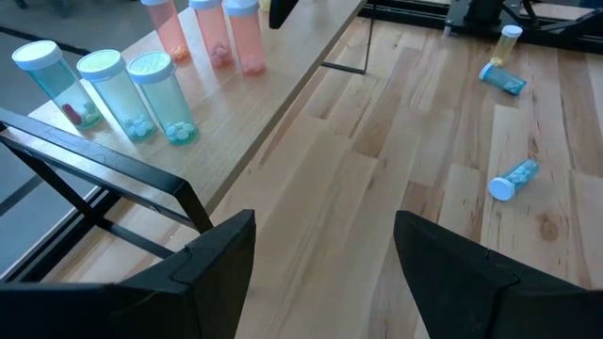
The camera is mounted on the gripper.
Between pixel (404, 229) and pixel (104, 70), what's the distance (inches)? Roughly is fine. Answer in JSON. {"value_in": 8}
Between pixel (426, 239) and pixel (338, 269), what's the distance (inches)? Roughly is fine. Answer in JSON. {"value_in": 9}
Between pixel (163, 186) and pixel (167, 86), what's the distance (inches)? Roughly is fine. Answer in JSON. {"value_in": 3}
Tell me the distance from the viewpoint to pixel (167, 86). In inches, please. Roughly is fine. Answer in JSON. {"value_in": 8}
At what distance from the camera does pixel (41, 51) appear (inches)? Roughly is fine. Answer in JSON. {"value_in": 8}
